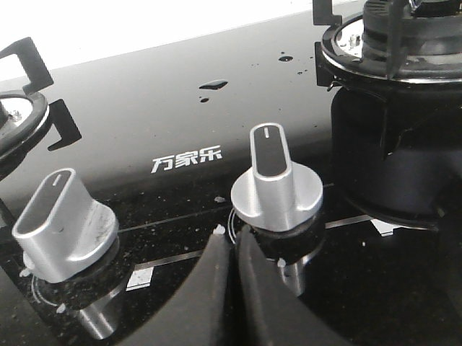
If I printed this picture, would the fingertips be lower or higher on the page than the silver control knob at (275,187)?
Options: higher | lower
lower
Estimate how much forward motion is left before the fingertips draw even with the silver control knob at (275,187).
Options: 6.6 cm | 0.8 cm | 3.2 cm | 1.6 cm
3.2 cm
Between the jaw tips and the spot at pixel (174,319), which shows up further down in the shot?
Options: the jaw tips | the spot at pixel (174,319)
the spot at pixel (174,319)
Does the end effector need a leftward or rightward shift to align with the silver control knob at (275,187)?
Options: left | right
right
